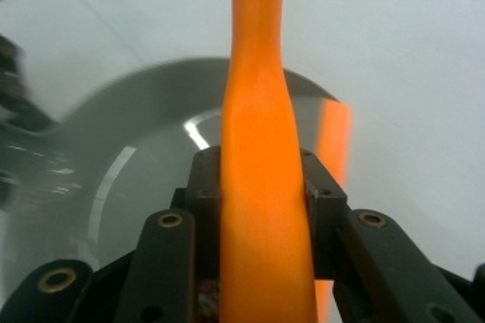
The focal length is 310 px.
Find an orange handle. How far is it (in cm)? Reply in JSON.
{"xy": [268, 284], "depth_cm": 7.1}
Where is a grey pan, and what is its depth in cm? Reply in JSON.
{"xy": [96, 172], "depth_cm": 18.8}
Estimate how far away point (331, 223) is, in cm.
7.7
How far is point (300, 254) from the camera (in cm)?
7.4
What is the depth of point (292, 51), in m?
0.213
